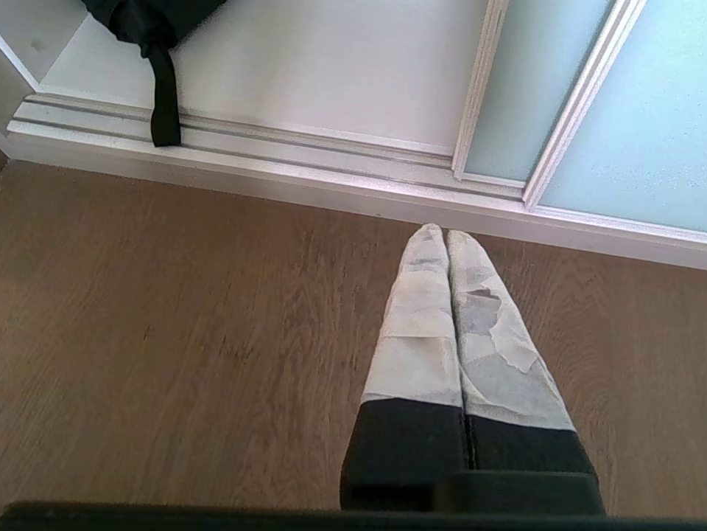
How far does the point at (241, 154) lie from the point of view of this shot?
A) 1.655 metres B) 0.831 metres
B
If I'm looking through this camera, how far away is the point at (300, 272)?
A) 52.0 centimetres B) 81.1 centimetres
B
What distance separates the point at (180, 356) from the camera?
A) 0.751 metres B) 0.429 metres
A
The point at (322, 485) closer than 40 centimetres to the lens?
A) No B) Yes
A
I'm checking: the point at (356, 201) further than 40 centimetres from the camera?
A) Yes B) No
A
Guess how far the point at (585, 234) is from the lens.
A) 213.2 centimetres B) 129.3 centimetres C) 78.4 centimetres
C
